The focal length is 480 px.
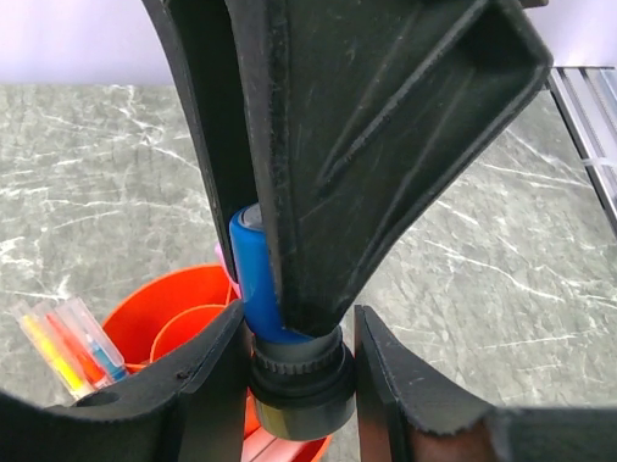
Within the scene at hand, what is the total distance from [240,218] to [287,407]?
0.169 feet

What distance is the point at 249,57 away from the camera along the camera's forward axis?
0.279 ft

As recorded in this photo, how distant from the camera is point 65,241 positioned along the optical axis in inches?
16.61

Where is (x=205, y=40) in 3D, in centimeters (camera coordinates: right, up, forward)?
(-2.4, 4.4, 11.4)

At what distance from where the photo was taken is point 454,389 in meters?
0.081

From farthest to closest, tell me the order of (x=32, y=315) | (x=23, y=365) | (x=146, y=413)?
(x=23, y=365)
(x=32, y=315)
(x=146, y=413)

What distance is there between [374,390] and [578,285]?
408mm

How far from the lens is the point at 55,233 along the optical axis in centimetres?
42.6

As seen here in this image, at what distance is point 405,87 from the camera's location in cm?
9.5

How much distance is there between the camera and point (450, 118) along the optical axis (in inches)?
4.04

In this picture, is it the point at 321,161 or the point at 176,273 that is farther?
the point at 176,273

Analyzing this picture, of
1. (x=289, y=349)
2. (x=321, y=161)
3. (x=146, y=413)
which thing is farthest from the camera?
(x=289, y=349)

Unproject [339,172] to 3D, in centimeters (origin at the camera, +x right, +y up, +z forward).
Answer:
(0.6, 1.2, 9.6)

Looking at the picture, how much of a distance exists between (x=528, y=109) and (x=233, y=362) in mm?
544

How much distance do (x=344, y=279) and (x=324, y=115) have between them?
3.6cm

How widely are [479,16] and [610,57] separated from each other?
62.4 cm

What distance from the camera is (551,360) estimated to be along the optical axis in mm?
381

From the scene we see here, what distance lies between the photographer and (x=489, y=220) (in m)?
0.457

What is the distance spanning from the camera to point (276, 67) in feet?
0.267

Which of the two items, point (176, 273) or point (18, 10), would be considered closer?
point (176, 273)

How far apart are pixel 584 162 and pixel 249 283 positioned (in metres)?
0.509

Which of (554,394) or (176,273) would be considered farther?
(554,394)

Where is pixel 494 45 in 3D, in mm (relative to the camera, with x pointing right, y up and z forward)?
(38, 37, 97)
